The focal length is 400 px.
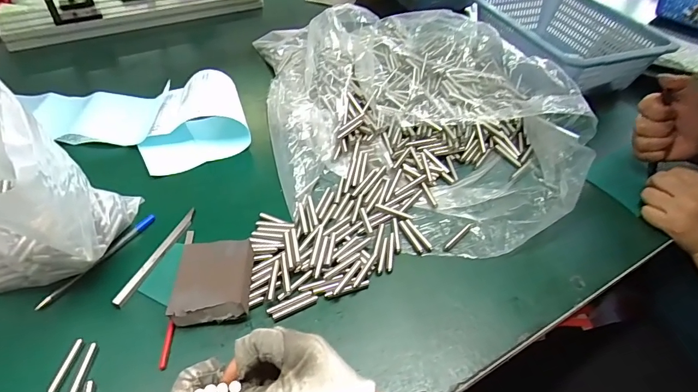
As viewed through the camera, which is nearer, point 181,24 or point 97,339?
point 97,339

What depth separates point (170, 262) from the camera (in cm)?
43.0

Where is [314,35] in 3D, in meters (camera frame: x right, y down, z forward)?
(-0.048, -0.218, 0.555)

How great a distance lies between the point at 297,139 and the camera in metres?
0.530

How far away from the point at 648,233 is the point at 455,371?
0.335 meters

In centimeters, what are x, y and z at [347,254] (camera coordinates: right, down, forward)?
(-0.2, 6.5, 44.1)

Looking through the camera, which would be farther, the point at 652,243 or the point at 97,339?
the point at 652,243

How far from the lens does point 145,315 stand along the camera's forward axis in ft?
1.281

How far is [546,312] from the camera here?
1.375 ft

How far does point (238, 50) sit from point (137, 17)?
0.213 metres

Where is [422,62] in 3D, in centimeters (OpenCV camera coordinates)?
(12.5, -22.8, 70.1)

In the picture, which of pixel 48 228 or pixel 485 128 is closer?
pixel 48 228

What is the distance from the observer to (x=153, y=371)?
354mm

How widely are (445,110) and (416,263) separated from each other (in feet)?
0.885

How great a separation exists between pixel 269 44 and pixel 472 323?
2.072 feet

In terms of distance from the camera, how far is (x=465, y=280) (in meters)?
0.444

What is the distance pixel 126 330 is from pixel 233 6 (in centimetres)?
78.9

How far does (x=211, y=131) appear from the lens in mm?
585

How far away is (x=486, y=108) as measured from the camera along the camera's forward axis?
617 millimetres

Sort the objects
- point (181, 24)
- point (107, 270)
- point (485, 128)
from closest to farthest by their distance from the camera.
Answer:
1. point (107, 270)
2. point (485, 128)
3. point (181, 24)

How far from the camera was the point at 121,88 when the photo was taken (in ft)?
2.826

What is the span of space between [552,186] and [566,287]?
158 mm

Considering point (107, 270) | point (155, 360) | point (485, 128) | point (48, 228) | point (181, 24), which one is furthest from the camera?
point (181, 24)
